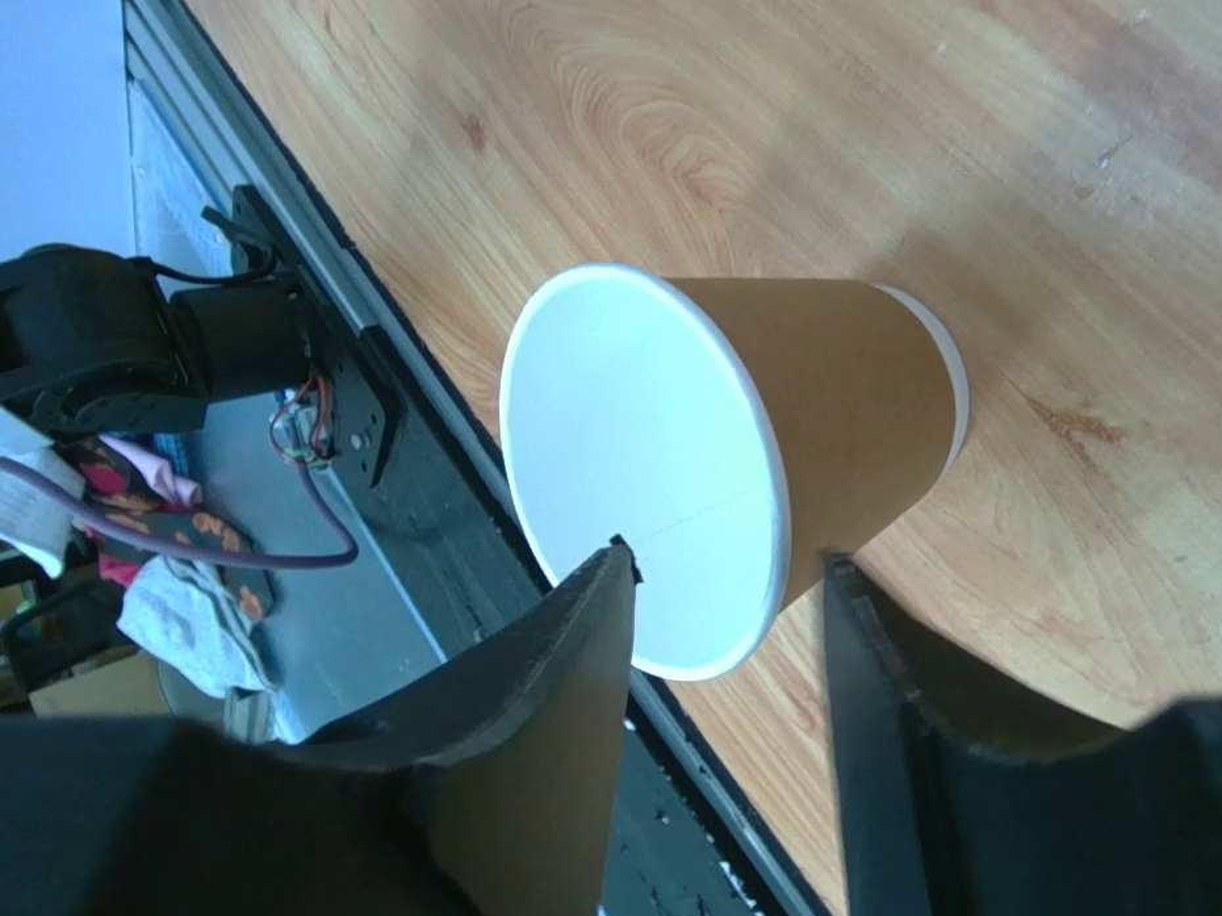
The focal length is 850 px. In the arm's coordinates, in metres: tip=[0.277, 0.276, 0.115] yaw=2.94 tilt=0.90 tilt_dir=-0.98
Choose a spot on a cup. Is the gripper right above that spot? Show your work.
Cup: at (739, 409)
Going straight down, the gripper lands at: (754, 553)
Error right in the image ≈ -0.001 m
Error up in the image ≈ 0.027 m
Image right, in the arm's axes = (cos(yaw), sin(yaw)) = (cos(2.94), sin(2.94)) = (-0.980, 0.200)
Image up, in the arm's axes = (-sin(yaw), cos(yaw)) = (-0.200, -0.980)
Move = error right × image right + error up × image up = -0.001 × (-0.980, 0.200) + 0.027 × (-0.200, -0.980) = (-0.004, -0.027) m
Goal = tip + move = (0.277, 0.276) + (-0.004, -0.027) = (0.273, 0.249) m
Length of the move = √((-0.004)² + (-0.027)²) = 0.027 m
Lined up (within 0.02 m)? 0.027 ≥ 0.02, so no
